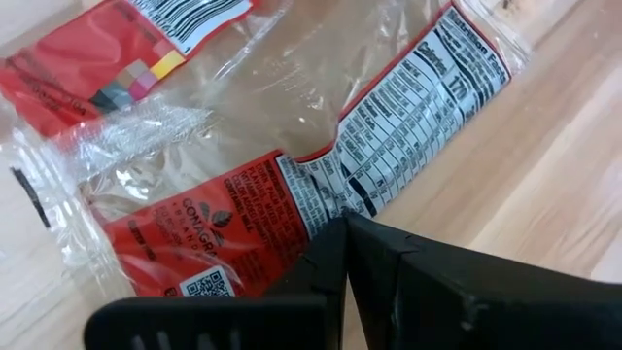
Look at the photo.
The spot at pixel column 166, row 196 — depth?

It's about 10.9 centimeters away.

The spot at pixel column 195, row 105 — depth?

It's about 11.7 centimeters away.

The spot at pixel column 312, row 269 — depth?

It's about 6.7 centimeters away.

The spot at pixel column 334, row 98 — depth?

It's about 12.1 centimeters away.

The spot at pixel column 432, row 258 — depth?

It's about 6.6 centimeters away.

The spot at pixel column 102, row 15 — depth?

It's about 11.3 centimeters away.

